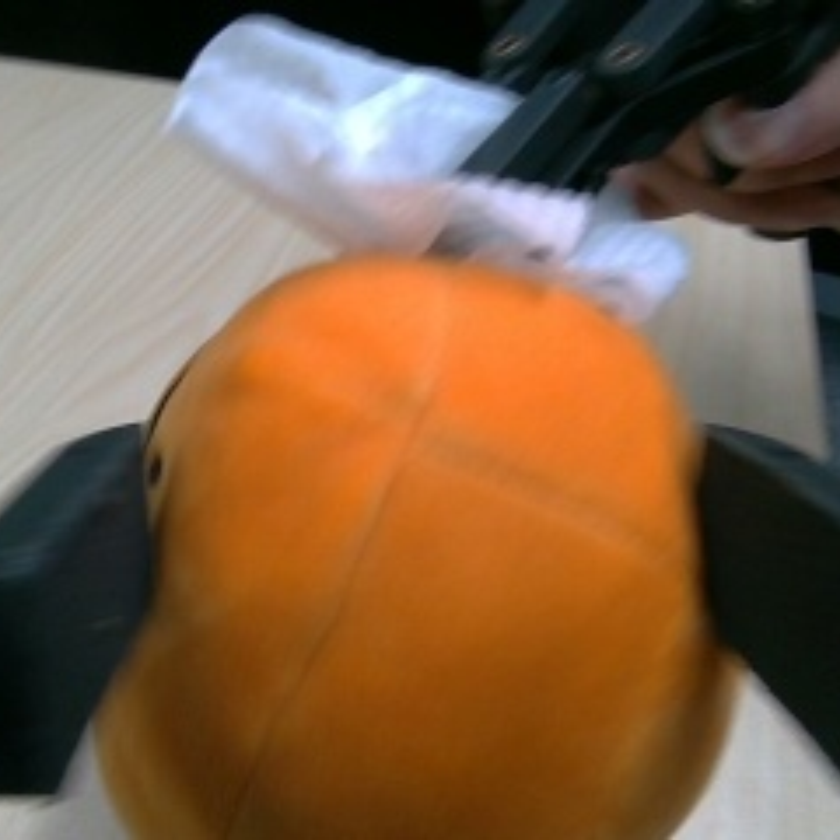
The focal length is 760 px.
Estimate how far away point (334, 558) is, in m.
0.082
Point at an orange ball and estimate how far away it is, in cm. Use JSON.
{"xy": [418, 561], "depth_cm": 8.1}
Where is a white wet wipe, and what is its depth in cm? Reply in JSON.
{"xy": [313, 120], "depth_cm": 12.0}
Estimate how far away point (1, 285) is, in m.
0.328
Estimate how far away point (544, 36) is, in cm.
15.2
